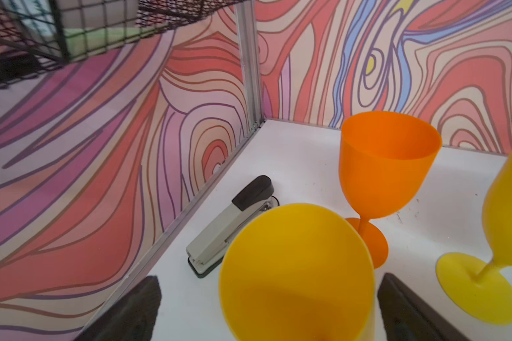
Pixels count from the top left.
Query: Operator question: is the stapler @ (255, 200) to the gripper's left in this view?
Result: Yes
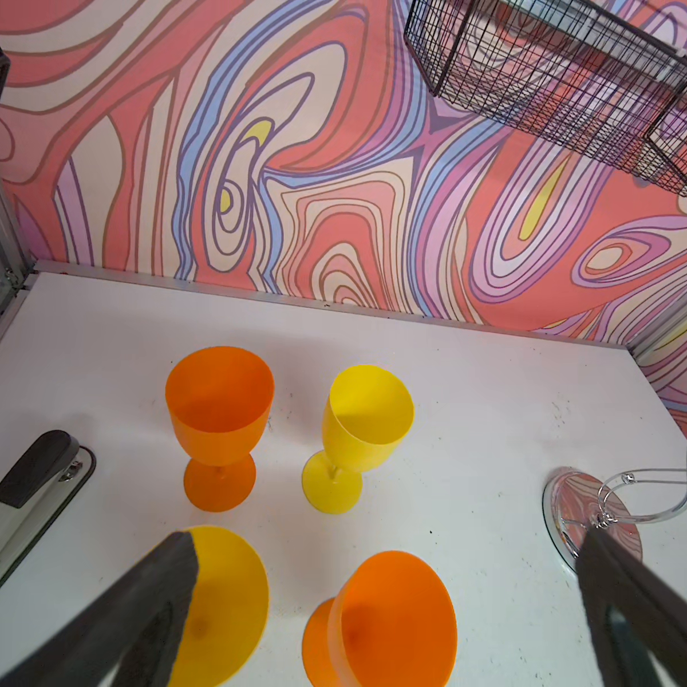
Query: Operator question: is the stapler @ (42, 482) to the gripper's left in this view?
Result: Yes
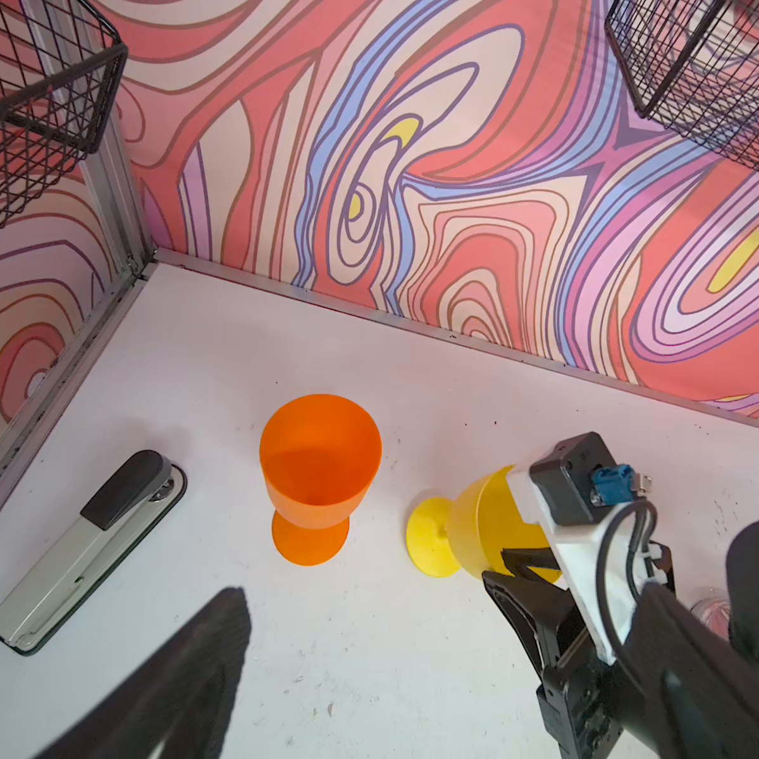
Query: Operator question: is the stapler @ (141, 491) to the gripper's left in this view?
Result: Yes
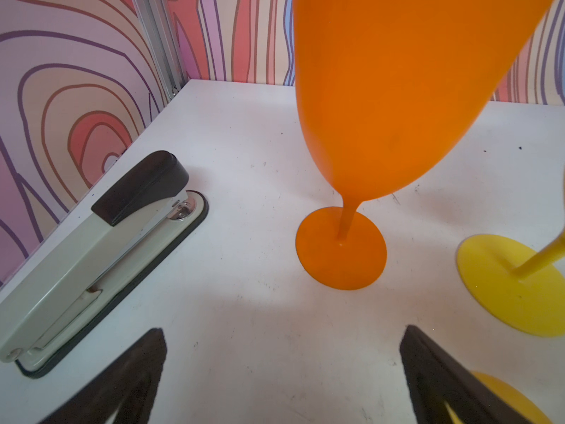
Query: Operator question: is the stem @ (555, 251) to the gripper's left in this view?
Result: No
